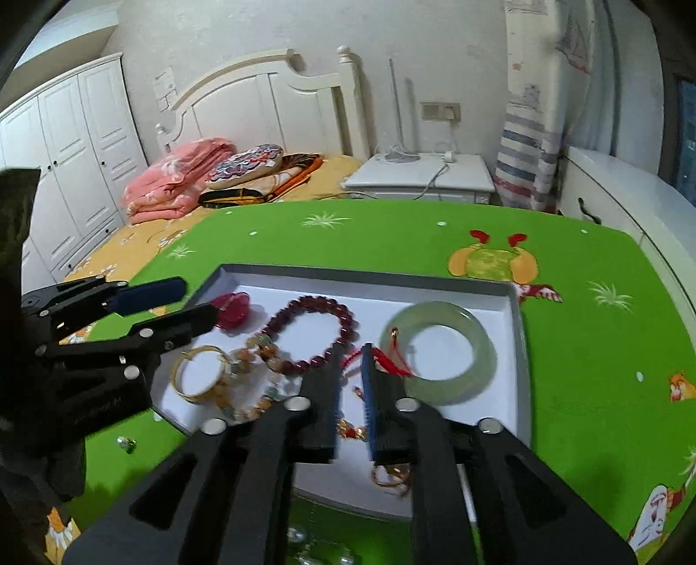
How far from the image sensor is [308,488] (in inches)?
5.01

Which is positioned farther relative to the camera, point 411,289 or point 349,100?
point 349,100

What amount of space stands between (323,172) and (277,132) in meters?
0.462

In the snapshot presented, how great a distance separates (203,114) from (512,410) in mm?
1866

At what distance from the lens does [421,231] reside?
31.3cm

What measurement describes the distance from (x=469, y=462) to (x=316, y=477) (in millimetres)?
115

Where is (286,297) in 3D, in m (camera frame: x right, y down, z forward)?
(-0.062, 0.010, 0.256)

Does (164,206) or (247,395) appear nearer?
(247,395)

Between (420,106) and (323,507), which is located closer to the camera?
(323,507)

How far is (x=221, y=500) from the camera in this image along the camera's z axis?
43mm

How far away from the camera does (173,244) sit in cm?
43.1

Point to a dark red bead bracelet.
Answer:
[312,331]

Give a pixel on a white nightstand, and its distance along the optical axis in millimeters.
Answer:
[421, 173], 883 millimeters

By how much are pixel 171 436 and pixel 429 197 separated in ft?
2.945

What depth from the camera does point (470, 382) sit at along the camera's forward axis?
0.491 feet

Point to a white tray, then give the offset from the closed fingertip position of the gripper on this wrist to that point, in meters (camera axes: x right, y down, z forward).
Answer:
(516,347), offset (0.114, 0.005, 0.029)

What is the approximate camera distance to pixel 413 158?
102.6 centimetres

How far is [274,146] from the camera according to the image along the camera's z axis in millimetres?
1052

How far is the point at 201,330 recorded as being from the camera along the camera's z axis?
0.448 ft

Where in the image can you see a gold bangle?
[199,373]

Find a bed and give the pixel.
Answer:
(183, 226)

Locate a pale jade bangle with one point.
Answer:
(439, 352)

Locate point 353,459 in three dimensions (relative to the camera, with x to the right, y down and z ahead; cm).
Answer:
(0.2, 10.5, 13.9)
